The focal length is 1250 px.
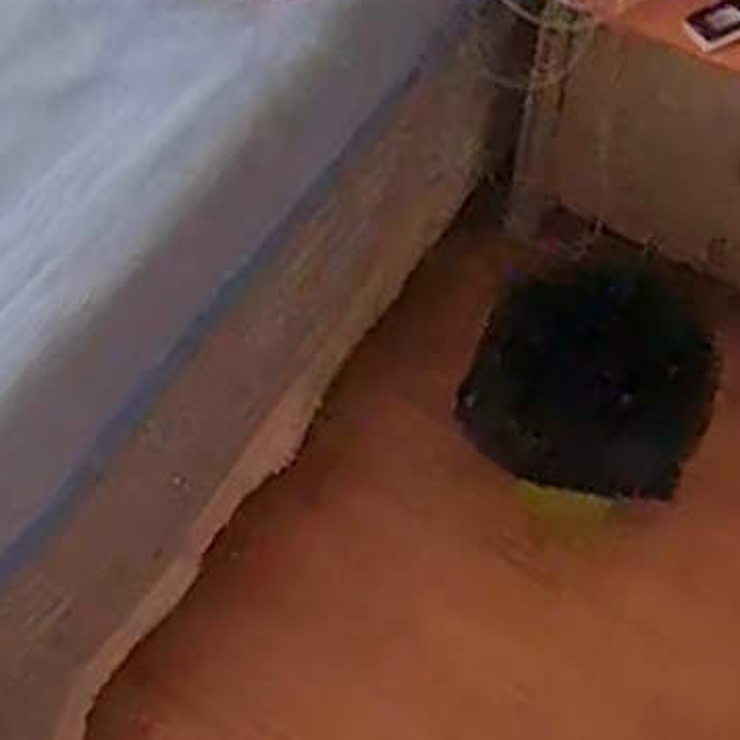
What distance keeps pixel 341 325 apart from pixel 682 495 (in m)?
0.463

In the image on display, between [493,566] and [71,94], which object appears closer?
[71,94]

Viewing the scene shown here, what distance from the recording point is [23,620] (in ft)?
3.704

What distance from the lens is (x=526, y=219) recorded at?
145.8 cm

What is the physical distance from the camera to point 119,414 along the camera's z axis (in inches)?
43.57

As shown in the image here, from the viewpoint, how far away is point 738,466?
1.445 m

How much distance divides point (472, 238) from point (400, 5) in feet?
1.173

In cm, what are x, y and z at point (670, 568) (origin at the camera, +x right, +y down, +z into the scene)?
(35.6, 23.5, 145.4)

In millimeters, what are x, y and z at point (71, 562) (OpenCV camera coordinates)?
(-271, 176, 1144)

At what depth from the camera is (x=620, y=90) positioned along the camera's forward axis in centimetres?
140.5

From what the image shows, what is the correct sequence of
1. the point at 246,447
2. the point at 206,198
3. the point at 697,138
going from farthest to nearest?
the point at 697,138 > the point at 246,447 > the point at 206,198

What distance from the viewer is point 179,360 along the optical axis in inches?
44.96

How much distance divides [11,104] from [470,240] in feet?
1.836

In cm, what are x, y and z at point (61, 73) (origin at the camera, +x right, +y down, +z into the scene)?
(-27.3, -26.2, 114.5)

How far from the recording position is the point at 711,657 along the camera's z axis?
143.0 cm

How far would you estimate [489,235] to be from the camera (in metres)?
1.484

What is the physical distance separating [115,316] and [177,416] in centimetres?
14.9

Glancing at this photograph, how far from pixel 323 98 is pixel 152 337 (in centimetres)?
27.7

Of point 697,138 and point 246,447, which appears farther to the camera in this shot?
point 697,138

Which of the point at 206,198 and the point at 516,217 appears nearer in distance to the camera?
the point at 206,198

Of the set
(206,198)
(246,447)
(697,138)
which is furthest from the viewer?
(697,138)

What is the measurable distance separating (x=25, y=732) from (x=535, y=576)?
2.035 feet

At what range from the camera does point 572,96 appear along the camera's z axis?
1410 mm
